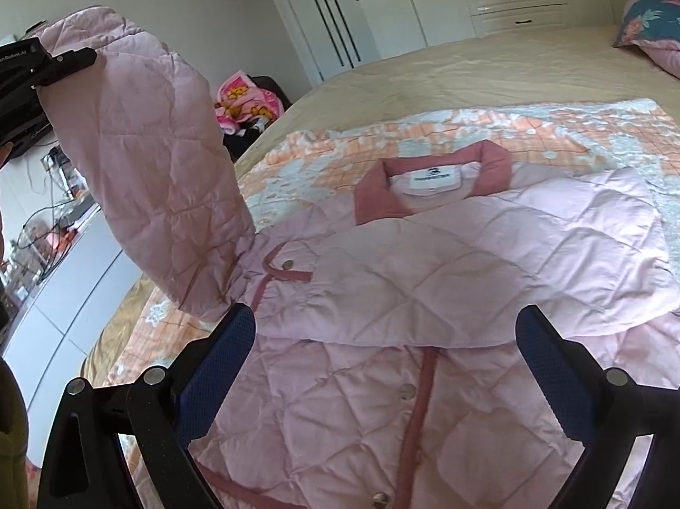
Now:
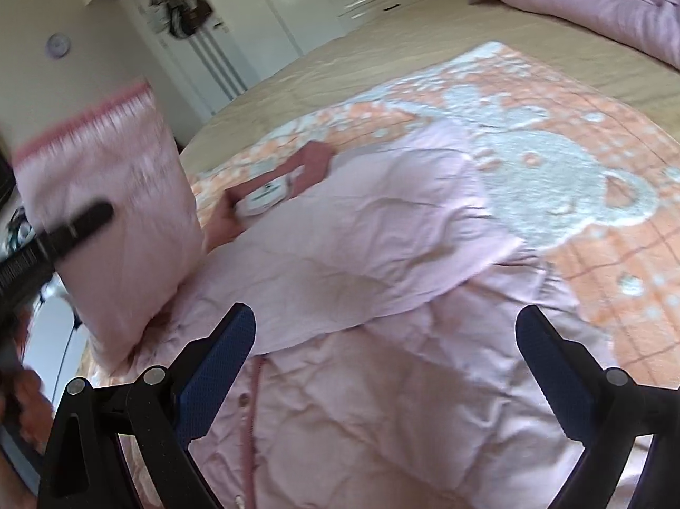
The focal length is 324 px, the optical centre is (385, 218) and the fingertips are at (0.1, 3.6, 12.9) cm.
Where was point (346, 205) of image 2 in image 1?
[552, 222]
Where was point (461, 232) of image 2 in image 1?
[656, 279]
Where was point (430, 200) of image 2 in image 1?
[631, 243]
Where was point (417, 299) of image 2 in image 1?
[617, 327]
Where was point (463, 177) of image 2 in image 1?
[655, 230]
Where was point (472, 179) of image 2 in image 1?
[661, 235]
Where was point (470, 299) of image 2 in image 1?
[653, 337]
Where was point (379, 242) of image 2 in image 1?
[590, 269]
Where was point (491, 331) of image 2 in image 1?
[667, 365]
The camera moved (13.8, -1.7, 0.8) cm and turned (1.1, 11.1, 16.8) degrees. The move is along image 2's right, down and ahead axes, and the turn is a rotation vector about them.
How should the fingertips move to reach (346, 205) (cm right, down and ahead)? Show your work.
In image 1: (552, 222)
Lens distortion: too large to triangulate
Depth ≈ 30.4 cm
Right of the camera = (x − centre x) × depth ÷ focal length = (346 − 385) × 30.4 ÷ 324 = -3.7 cm
Down from the camera = (y − centre y) × depth ÷ focal length = (205 − 218) × 30.4 ÷ 324 = -1.2 cm
From the fingertips = (right, down, depth) − fingertips = (-3.7, -1.2, 30.4) − (0.1, 3.6, 12.9) = (-3.8, -4.8, 17.5) cm
Between the fingers? no
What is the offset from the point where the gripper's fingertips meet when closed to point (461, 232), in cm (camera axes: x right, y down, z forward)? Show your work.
In image 1: (656, 279)
Lens distortion: too large to triangulate
Depth ≈ 23.6 cm
Right of the camera = (x − centre x) × depth ÷ focal length = (461 − 385) × 23.6 ÷ 324 = 5.5 cm
Down from the camera = (y − centre y) × depth ÷ focal length = (232 − 218) × 23.6 ÷ 324 = 1.0 cm
From the fingertips = (right, down, depth) − fingertips = (5.5, 1.0, 23.6) − (0.1, 3.6, 12.9) = (5.4, -2.6, 10.7) cm
Between the fingers? no
